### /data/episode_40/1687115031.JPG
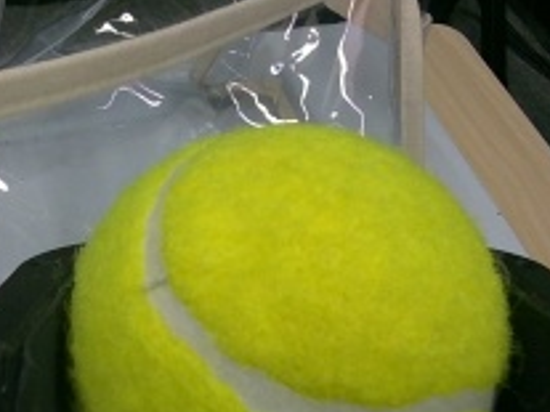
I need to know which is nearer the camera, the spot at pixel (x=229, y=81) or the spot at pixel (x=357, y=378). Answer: From the camera's viewpoint, the closer of the spot at pixel (x=229, y=81) and the spot at pixel (x=357, y=378) is the spot at pixel (x=357, y=378).
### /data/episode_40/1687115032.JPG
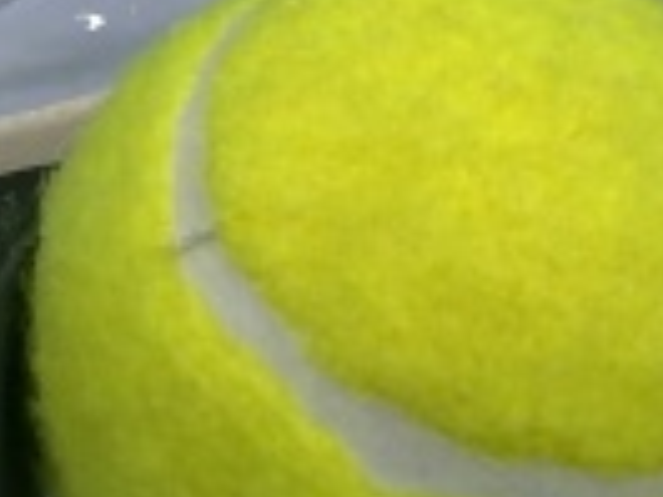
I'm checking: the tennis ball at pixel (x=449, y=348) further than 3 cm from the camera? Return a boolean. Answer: True
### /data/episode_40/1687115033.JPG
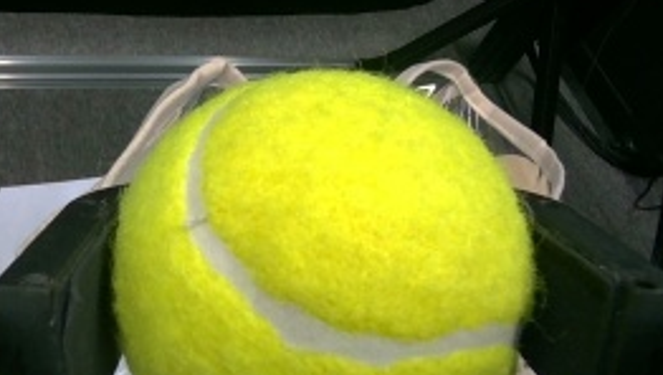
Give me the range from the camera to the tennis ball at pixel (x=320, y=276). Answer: The tennis ball at pixel (x=320, y=276) is at a depth of 6.6 cm.
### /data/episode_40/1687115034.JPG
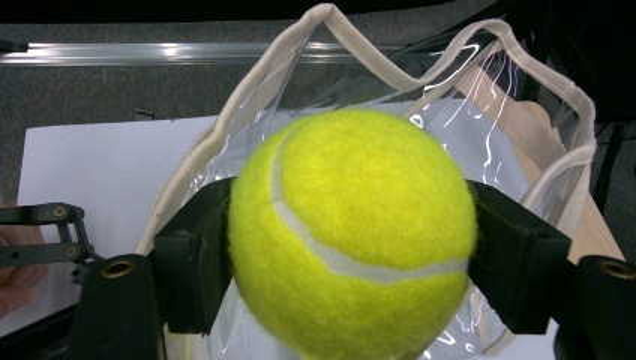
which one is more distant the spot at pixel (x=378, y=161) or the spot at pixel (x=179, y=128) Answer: Between the spot at pixel (x=378, y=161) and the spot at pixel (x=179, y=128), the object deeper in the scene is the spot at pixel (x=179, y=128).
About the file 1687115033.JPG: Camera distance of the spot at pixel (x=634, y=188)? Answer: Seen from the camera, the spot at pixel (x=634, y=188) lies at a depth of 154.1 cm.
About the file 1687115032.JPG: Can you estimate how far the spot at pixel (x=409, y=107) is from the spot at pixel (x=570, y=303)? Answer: The estimated distance from the spot at pixel (x=409, y=107) to the spot at pixel (x=570, y=303) is 1.7 cm.
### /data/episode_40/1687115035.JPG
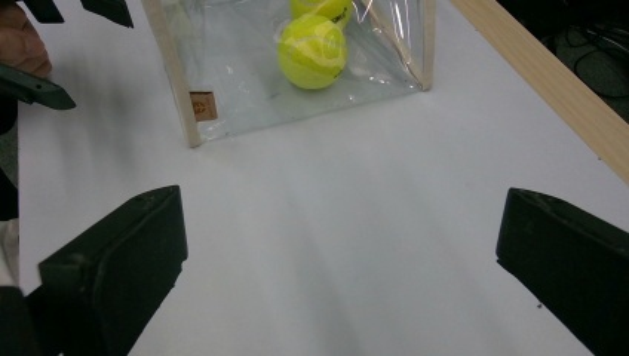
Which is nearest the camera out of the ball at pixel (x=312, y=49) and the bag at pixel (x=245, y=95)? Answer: Between the ball at pixel (x=312, y=49) and the bag at pixel (x=245, y=95), the lens is nearest to the ball.
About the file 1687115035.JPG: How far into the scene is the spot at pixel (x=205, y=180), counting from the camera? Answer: The estimated depth of the spot at pixel (x=205, y=180) from the camera is 27.3 cm.
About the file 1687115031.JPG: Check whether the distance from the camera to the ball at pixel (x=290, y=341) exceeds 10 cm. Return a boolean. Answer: False
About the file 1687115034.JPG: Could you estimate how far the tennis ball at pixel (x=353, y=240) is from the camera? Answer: The range from the camera to the tennis ball at pixel (x=353, y=240) is 6.6 cm.
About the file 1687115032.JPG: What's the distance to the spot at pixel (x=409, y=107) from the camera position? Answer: Seen from the camera, the spot at pixel (x=409, y=107) lies at a depth of 7.3 cm.
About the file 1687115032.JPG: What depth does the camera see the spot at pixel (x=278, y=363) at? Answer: Relative to the camera, the spot at pixel (x=278, y=363) sits at a depth of 6.8 cm.
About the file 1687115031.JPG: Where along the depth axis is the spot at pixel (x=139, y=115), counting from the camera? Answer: The spot at pixel (x=139, y=115) sits 39.4 cm from the camera.
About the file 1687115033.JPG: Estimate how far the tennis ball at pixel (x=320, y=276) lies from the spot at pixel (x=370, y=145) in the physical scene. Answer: Measured in 3D, the distance from the spot at pixel (x=370, y=145) to the tennis ball at pixel (x=320, y=276) is 2.0 cm.
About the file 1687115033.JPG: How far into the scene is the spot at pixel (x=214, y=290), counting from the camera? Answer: Relative to the camera, the spot at pixel (x=214, y=290) sits at a depth of 6.7 cm.
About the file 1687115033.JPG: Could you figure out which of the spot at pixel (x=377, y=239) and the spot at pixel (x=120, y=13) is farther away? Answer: As for the spot at pixel (x=377, y=239) and the spot at pixel (x=120, y=13), the farther away is the spot at pixel (x=120, y=13).
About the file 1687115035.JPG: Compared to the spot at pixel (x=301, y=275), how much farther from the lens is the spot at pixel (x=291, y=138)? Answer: Taking the spot at pixel (x=301, y=275) as the reference, the spot at pixel (x=291, y=138) is farther away by 5.8 cm.
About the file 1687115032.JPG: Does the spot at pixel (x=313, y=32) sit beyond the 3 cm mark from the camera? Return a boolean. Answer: True
